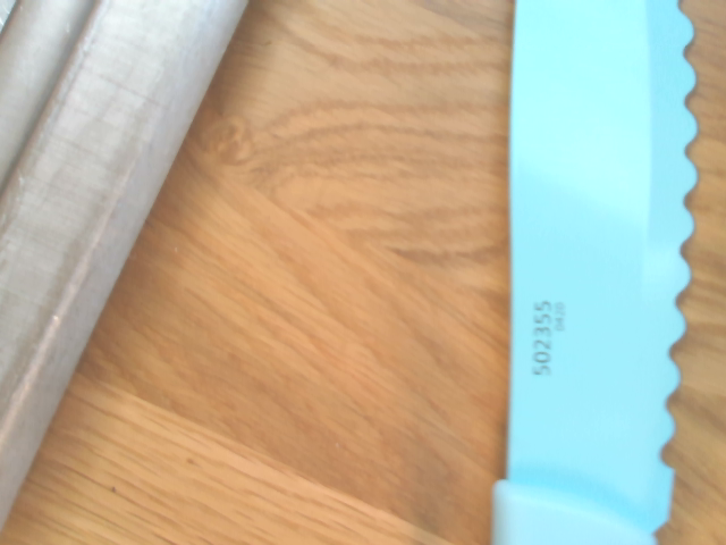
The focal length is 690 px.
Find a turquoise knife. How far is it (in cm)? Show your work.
Position in the image: (604, 127)
Edge pixels: (512, 269), (689, 276)
Size in the image = √((689 − 512)² + (276 − 269)²) = 177 px
Actual size ≈ 3.4 cm
Depth = focal length × actual size / size in the image = 690 × 3.4 / 177 = 13.3 cm
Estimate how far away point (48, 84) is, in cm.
13.2
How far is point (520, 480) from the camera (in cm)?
13.9
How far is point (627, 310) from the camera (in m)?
0.138
